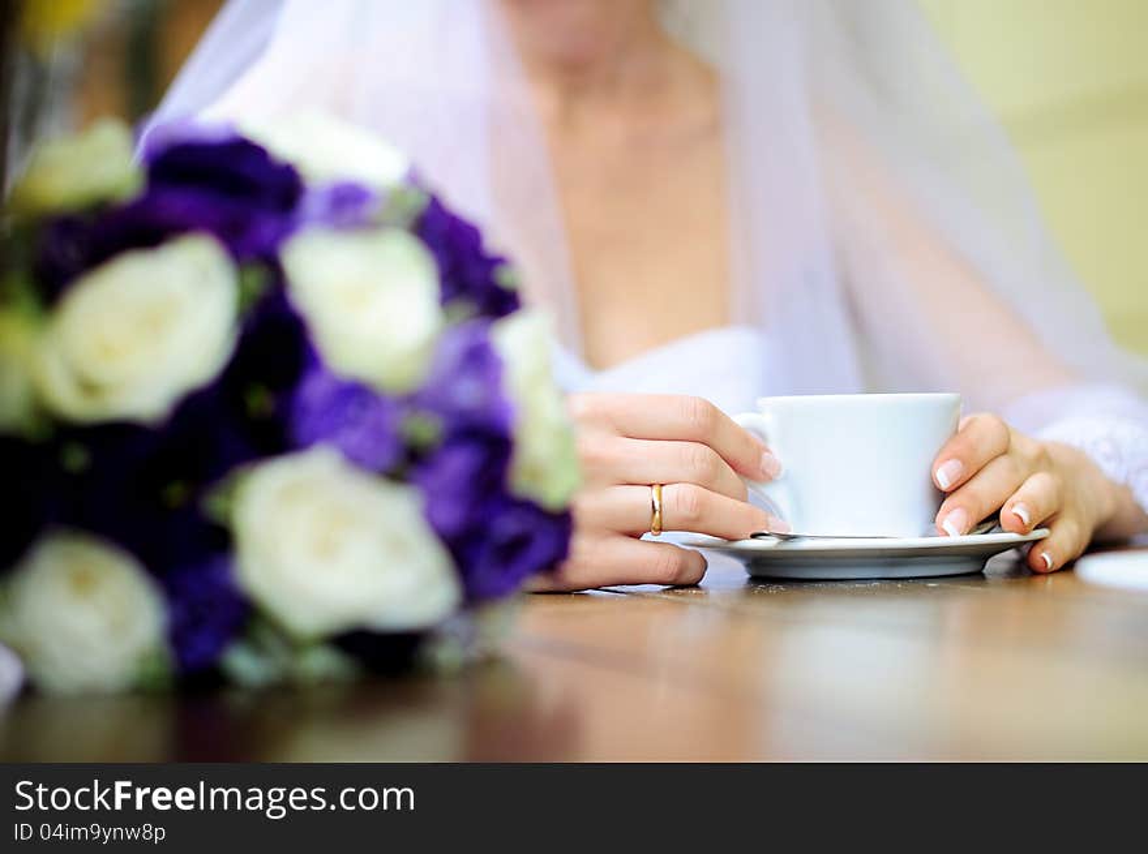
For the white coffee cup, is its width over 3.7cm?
Yes.
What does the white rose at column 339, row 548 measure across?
6.7cm.
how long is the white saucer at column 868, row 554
14.9cm.
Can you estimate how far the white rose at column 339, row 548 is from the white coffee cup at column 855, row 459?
33.1cm.
